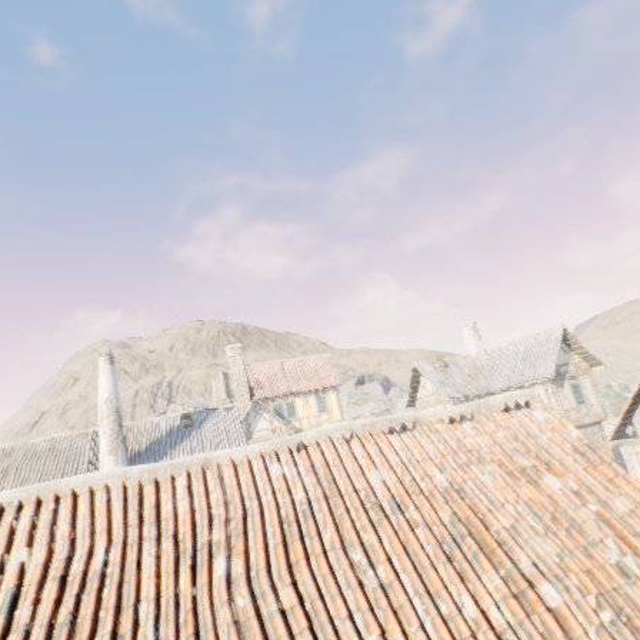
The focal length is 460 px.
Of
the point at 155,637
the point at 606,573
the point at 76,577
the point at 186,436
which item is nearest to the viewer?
the point at 155,637

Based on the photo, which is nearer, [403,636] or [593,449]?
[403,636]

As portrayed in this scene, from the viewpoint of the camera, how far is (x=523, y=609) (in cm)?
429

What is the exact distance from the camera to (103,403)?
2074cm

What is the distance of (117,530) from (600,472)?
5.76 metres

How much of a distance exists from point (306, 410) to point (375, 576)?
31.0m

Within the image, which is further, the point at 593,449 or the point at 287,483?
the point at 593,449

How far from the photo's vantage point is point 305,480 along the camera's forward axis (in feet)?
18.2

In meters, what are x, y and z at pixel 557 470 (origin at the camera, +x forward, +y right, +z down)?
(5.85, 2.92, 1.90)

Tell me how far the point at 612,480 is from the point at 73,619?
604 centimetres

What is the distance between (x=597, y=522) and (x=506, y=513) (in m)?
0.96

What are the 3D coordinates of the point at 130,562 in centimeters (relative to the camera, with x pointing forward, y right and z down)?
(450, -192, 247)

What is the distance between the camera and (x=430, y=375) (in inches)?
1254

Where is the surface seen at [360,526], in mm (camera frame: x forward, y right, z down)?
(5028, 425, 2287)

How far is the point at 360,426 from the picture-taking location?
632 cm

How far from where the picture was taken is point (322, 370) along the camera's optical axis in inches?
1475

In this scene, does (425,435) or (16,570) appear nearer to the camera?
(16,570)

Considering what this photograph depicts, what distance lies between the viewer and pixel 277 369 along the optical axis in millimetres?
36896

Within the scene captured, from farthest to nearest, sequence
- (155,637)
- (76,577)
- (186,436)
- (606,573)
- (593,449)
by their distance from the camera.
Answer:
(186,436), (593,449), (606,573), (76,577), (155,637)

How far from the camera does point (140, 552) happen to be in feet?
15.0

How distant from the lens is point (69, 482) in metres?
5.22

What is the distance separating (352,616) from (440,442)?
2.65m

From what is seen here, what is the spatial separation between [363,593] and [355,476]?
1.46 m
